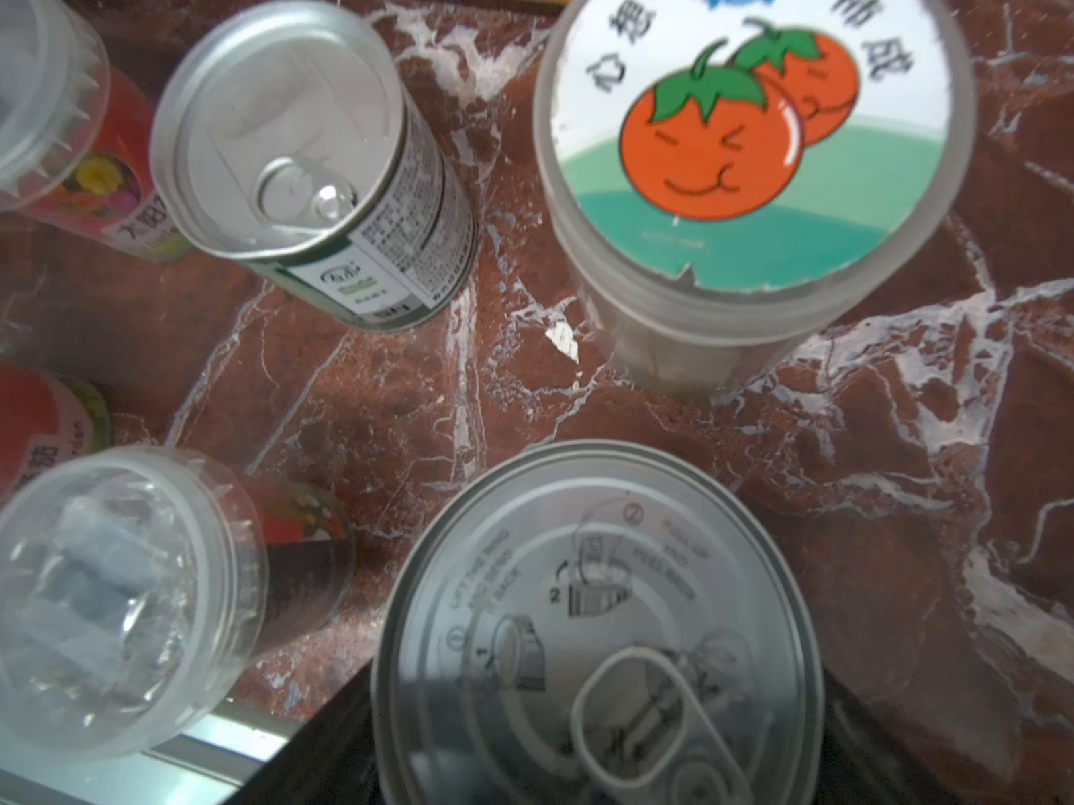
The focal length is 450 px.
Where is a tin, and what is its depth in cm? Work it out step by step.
Location: (306, 180)
Endpoints: (192, 241), (422, 118)
Apparent size = √((422 − 192)² + (241 − 118)²) = 261 px
True size ≈ 7.1 cm
Depth = focal length × true size / apparent size = 450 × 7.1 / 261 = 12.2 cm
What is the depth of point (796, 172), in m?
0.09
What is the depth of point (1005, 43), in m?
0.17
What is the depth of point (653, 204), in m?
0.09
